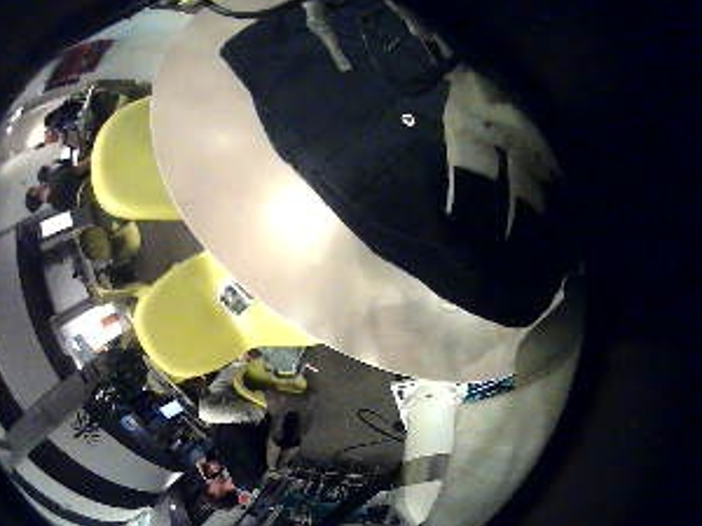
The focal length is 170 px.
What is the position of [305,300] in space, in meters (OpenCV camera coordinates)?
(-0.050, 0.042, 0.193)

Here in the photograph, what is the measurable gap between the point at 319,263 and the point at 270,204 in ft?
0.26

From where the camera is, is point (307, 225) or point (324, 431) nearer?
point (307, 225)

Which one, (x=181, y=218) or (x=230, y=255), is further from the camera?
(x=181, y=218)

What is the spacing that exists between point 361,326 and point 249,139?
236mm

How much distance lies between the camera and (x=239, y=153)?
0.494ft

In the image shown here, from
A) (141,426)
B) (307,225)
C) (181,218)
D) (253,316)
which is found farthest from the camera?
(141,426)

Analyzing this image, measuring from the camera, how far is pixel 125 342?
91.5 cm

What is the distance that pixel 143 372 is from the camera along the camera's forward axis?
50.27 inches

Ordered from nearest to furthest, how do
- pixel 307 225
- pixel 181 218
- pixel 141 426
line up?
pixel 307 225
pixel 181 218
pixel 141 426

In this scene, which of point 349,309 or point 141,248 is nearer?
point 349,309

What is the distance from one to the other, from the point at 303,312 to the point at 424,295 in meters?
0.13

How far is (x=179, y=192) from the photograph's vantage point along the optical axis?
0.551ft

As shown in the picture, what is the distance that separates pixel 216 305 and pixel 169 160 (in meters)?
0.65

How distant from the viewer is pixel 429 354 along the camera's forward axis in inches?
7.49

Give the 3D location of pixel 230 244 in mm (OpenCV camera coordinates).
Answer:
(-146, -29, 184)

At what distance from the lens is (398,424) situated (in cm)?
30.7

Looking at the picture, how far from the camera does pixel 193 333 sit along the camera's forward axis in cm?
44.8

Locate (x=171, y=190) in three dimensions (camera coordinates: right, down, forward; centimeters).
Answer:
(-25.5, -13.2, 16.8)

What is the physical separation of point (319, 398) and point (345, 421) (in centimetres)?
39.2

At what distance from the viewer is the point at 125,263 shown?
0.98 m

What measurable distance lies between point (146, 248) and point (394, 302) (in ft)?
9.12

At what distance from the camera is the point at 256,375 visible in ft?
3.52
